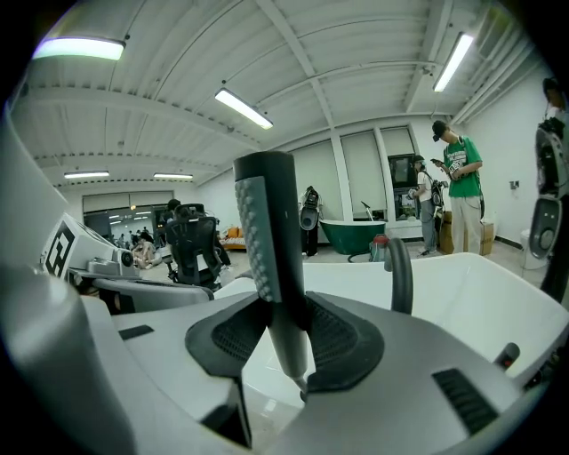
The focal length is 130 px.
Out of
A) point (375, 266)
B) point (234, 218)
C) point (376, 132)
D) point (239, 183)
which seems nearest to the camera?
point (239, 183)

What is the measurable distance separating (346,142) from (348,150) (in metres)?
0.208

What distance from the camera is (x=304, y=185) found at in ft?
10.929

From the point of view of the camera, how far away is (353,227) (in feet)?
7.324

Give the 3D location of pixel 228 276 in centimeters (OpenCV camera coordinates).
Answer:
(-111.9, 95.9, 236.3)

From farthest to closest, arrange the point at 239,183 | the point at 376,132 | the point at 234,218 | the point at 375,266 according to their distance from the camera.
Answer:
the point at 234,218 → the point at 376,132 → the point at 375,266 → the point at 239,183

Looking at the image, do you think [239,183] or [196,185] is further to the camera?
[196,185]

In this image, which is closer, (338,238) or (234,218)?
(338,238)

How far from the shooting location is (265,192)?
65 millimetres

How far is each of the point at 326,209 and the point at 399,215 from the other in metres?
1.724

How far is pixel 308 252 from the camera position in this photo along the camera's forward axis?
271.7 centimetres

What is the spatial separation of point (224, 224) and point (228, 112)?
3.716m

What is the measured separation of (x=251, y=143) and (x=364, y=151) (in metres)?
2.751

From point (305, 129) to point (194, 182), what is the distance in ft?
16.364

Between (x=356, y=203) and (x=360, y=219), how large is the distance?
0.368 meters

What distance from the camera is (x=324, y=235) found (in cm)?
318.4

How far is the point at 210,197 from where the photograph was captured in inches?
192.38

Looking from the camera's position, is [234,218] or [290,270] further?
[234,218]

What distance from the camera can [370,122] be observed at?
7.494ft

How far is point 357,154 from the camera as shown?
2.672m

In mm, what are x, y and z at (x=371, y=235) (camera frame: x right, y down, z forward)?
(1536, 150, 2198)

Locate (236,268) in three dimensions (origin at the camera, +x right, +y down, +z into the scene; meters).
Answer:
(-1.055, 0.896, 2.690)

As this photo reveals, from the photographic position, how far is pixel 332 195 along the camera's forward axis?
10.073 ft
